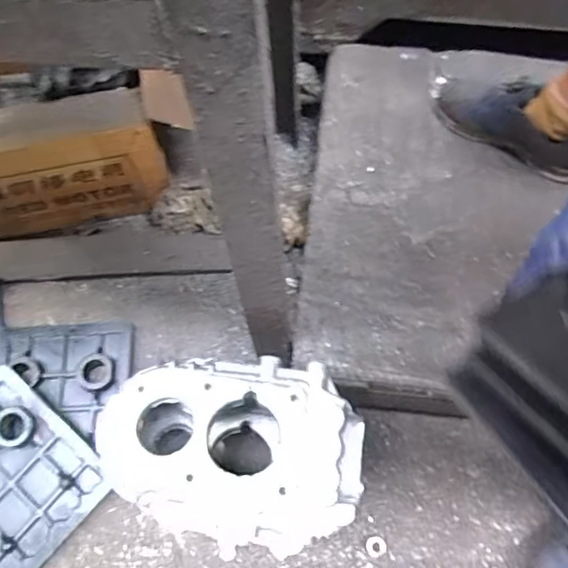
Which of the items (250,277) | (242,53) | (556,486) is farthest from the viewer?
(250,277)

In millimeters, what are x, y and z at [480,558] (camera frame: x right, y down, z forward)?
(267, 374, 763)

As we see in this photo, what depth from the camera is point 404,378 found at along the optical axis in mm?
705

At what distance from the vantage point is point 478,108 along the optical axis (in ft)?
2.71

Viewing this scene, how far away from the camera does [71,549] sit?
2.507 feet

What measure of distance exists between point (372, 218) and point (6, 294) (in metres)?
0.61

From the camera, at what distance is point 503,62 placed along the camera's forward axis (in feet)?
2.99

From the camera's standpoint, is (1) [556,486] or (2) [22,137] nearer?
(1) [556,486]

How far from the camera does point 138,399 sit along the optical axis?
0.60 m

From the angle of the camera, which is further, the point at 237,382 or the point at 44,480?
the point at 44,480

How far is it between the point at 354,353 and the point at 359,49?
547mm

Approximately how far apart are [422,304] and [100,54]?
1.778 feet

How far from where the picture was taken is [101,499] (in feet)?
2.54

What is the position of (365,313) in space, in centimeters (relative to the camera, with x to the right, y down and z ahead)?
(10.8, 3.8, 74.2)

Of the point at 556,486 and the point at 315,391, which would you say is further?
the point at 315,391

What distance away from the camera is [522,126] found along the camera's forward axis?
0.80 m

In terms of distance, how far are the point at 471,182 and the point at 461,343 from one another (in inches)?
10.17

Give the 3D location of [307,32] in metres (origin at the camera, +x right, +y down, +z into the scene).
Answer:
(0.040, -0.432, 0.949)

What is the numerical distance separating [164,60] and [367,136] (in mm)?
605

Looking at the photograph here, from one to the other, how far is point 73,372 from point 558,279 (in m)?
0.70

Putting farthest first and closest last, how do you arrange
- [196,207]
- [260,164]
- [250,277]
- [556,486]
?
1. [196,207]
2. [250,277]
3. [260,164]
4. [556,486]

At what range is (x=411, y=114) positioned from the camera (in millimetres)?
896

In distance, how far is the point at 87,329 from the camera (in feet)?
2.91
